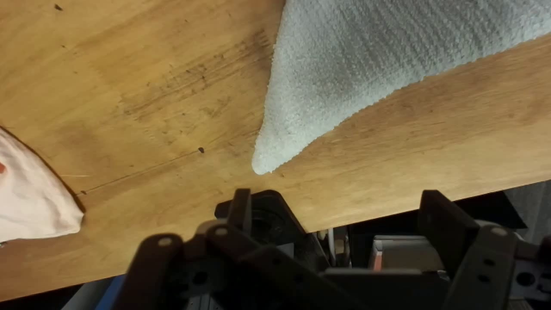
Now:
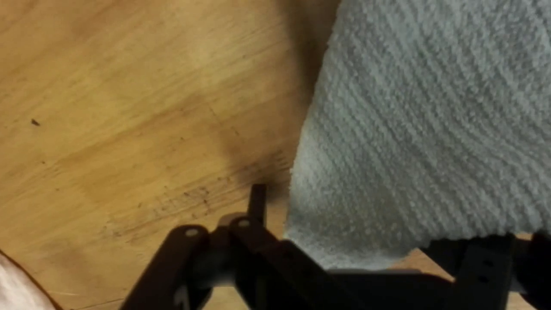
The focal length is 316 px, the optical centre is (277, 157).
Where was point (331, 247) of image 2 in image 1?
[299, 98]
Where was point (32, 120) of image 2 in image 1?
[55, 6]
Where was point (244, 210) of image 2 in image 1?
[234, 84]
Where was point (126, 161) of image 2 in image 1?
[138, 42]
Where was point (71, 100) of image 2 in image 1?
out of view
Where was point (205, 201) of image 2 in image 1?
[203, 77]
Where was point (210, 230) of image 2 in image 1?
[206, 103]
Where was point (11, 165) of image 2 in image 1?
[32, 50]
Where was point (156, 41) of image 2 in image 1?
out of view
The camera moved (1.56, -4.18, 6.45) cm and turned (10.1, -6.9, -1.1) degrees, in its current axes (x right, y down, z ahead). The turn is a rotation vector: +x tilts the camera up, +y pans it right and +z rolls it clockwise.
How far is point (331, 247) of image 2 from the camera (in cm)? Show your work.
Same point in image 1: (299, 98)
Lens distortion: small
Corrected for the turn = (299, 98) rotated by (-10.1, 6.9, 1.1) degrees = (338, 155)
Disparity in y = 155 − 247 = -92 px
Pixels from centre = 155 − 157 = -2 px
Depth = (focal length × move down − pixels from centre × move ahead) / disparity = (316 × (-4.18) − (-2) × 6.45) / (-92) = (-1320.88 − (-12.9)) / (-92) = -1307.98 / (-92) = 14.2 cm
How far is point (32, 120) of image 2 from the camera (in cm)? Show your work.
Same point in image 1: (55, 6)
Lens distortion: small
Corrected for the turn = (55, 6) rotated by (-10.1, 6.9, 1.1) degrees = (121, 74)
Disparity in x = 121 − 32 = 89 px
Pixels from centre = 121 − 277 = -156 px
Depth = (focal length × move right − pixels from centre × move ahead) / disparity = (316 × 1.56 − (-156) × 6.45) / 89 = (492.96 − (-1006.2)) / 89 = 1499.16 / 89 = 16.8 cm
